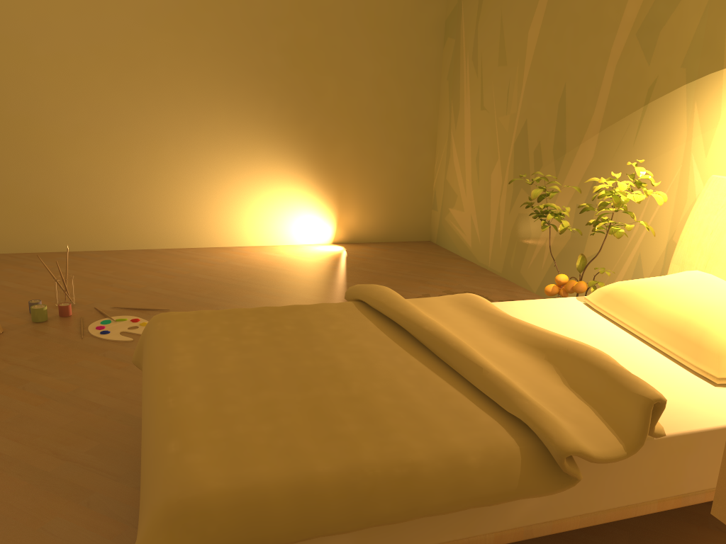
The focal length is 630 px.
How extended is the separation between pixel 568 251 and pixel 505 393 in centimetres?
239

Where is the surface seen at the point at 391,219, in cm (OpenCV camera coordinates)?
(24, -45, 532)

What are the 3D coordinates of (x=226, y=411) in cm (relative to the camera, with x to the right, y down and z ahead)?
(-31, 32, 143)

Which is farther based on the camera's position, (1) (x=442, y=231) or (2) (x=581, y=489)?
(1) (x=442, y=231)

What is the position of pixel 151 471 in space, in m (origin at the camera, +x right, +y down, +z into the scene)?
(-0.42, 0.39, 1.24)

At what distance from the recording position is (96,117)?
440 cm

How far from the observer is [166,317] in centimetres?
202

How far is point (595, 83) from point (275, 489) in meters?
3.00

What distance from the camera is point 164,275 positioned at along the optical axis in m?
4.05

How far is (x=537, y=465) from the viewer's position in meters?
1.33

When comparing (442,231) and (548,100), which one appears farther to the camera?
(442,231)

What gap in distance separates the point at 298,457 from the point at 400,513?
0.75 feet

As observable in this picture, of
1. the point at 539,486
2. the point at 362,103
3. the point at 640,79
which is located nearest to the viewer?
the point at 539,486

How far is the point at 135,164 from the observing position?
179 inches

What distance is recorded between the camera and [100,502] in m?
1.77

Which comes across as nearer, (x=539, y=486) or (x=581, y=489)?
(x=539, y=486)

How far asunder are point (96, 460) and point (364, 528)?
1.16 metres

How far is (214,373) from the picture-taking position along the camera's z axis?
1.63 metres

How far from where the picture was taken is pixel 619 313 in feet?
7.48

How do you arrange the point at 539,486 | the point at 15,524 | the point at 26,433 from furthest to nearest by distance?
the point at 26,433
the point at 15,524
the point at 539,486

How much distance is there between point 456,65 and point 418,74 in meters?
0.34

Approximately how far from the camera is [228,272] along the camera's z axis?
13.8 ft

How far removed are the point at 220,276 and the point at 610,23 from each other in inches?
106
